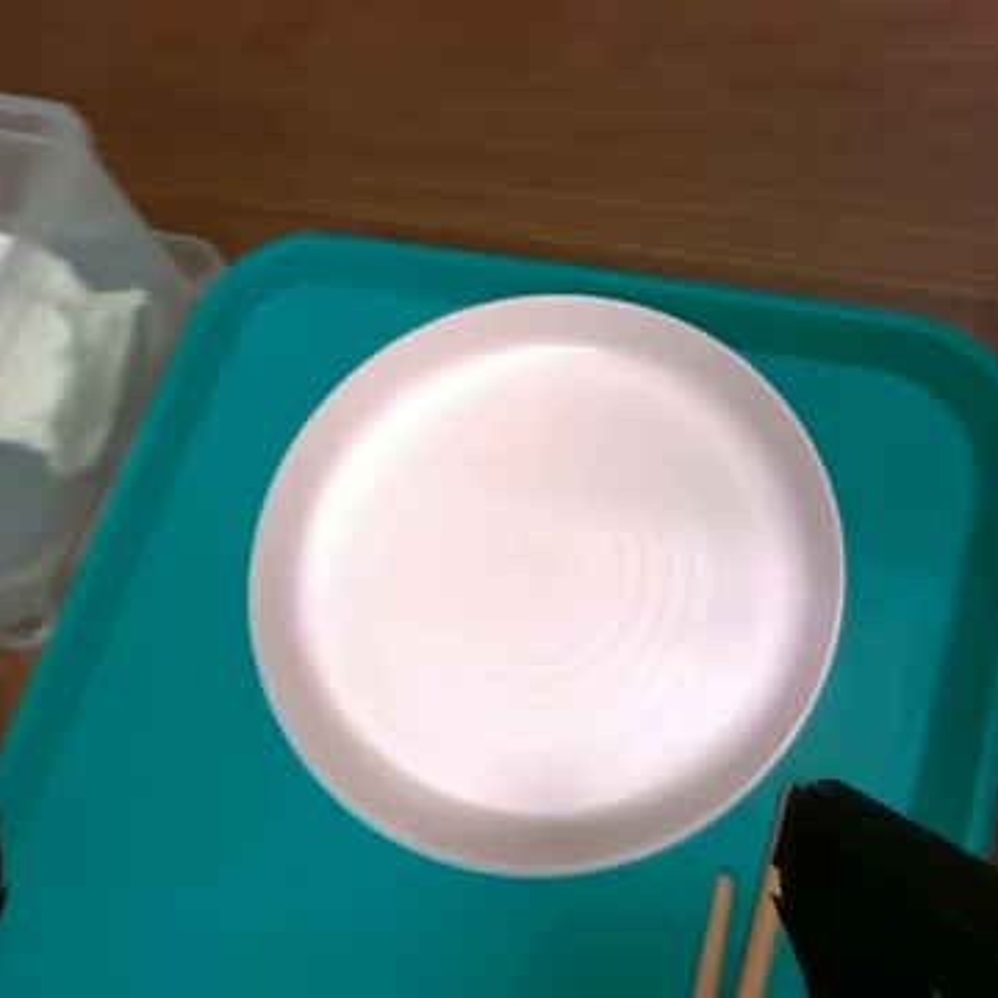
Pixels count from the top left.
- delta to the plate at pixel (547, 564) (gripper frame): Right 2 in; down 3 in; forward 7 in
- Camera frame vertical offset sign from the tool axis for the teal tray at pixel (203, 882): Down
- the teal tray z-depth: 12 in
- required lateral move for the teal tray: Left
